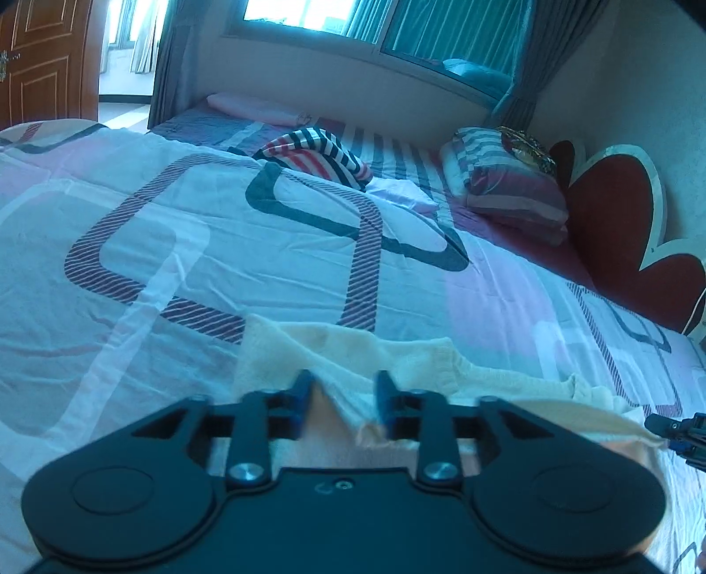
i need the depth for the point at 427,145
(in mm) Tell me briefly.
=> The depth is 1670 mm.
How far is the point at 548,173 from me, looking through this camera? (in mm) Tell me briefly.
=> The depth is 1142 mm.
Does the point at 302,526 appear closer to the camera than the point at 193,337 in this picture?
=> Yes.
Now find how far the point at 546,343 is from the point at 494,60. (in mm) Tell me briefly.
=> approx 2338 mm
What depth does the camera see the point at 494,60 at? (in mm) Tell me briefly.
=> Maybe 1661 mm.
